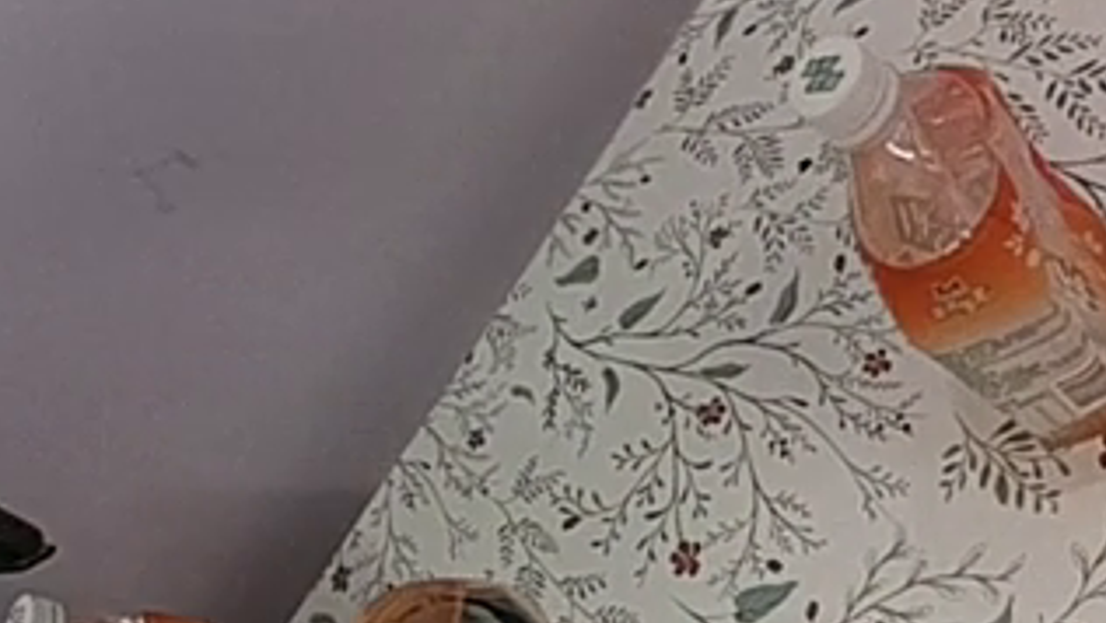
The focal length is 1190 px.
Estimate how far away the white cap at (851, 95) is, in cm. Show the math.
Physical size: about 3.2 cm
Edge pixels: (803, 56), (885, 122)
Size in the image = sqrt((885 - 803)^2 + (122 - 56)^2) = 105 px
Distance from the camera = focal length * physical size / size in the image = 1190 * 3.2 / 105 = 36.3 cm
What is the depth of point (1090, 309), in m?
0.364
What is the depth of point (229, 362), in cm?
71.3
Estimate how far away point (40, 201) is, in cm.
63.2
